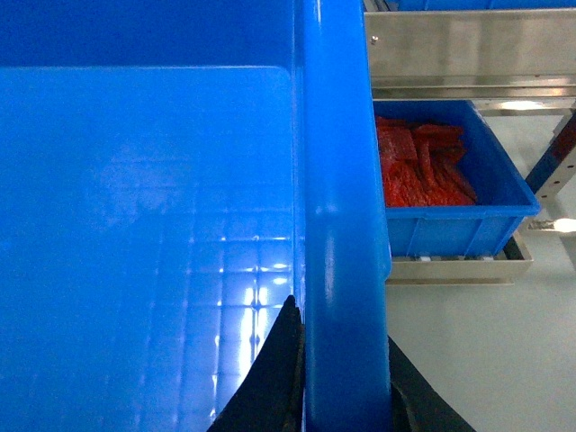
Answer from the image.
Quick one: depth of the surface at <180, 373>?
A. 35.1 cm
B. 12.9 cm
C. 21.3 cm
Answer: C.
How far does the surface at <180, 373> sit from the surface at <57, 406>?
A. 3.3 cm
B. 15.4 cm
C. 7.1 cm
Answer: C.
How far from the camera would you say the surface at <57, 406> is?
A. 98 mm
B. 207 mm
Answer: B.
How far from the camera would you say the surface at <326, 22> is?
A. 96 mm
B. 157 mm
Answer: A.
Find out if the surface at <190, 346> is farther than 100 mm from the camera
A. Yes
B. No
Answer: A.
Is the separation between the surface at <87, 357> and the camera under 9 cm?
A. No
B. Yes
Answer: A.
